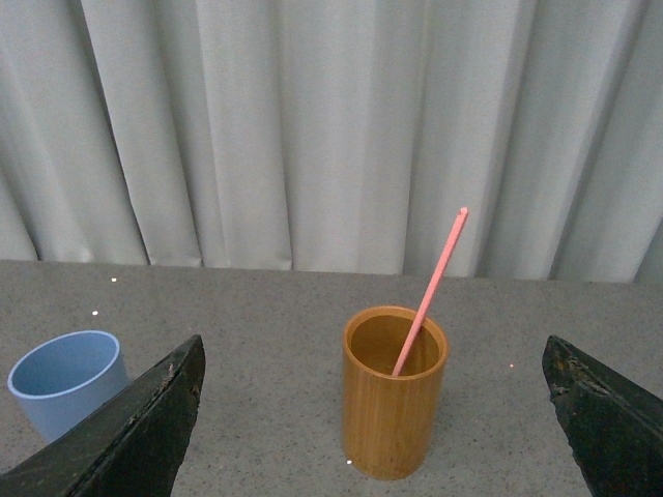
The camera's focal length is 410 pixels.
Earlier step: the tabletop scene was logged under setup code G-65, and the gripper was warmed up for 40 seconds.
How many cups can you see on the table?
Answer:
Two cups
point (x=640, y=108) vs point (x=511, y=376), which is further away
Answer:
point (x=640, y=108)
Can you tell me which is farther away, point (x=22, y=425) or the chopstick at (x=430, y=289)?
Answer:
point (x=22, y=425)
i need the depth for point (x=17, y=150)
In millimeters, please. Digits only.
Answer:
588
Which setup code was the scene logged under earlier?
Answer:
The scene was logged under setup code G-65.
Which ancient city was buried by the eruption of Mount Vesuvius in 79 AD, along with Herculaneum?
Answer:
Pompeii was buried along with Herculaneum in that eruption.
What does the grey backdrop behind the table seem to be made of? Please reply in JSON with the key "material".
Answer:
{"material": "fabric"}
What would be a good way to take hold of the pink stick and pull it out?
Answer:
Pinch it gently near its upper end and draw it out along its slant so its container doesn't tip.
